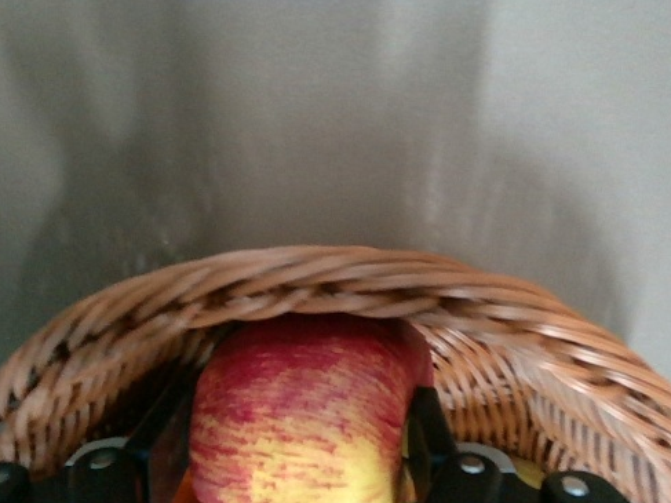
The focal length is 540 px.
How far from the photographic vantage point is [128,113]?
171 mm

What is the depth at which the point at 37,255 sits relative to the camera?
194mm

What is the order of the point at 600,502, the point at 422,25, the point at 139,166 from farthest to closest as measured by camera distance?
the point at 139,166 → the point at 422,25 → the point at 600,502

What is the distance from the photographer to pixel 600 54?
0.533 feet

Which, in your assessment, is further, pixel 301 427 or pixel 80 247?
pixel 80 247

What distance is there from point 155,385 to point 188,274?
0.220ft

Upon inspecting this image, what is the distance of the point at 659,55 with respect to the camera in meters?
0.163

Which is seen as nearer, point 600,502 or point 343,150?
point 600,502

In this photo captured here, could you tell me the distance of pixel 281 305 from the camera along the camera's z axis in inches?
5.07

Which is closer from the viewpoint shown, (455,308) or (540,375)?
(455,308)

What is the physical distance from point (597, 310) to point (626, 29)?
0.333ft

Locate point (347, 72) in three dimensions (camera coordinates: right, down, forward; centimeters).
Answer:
(0.4, -5.6, 16.5)

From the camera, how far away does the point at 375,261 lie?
130 millimetres

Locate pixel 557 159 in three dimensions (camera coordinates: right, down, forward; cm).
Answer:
(7.4, -3.1, 17.8)

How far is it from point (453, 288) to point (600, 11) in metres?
0.101

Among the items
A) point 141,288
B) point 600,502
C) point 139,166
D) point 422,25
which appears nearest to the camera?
point 600,502

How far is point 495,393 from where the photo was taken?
206 mm

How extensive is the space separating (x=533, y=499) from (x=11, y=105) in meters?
0.185

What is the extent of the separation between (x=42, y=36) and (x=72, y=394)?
0.354ft

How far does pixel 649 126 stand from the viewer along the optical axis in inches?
6.79

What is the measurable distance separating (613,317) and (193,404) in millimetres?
159

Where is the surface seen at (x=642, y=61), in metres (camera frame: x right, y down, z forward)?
(0.096, -0.059, 0.163)

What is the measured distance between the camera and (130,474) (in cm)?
11.4
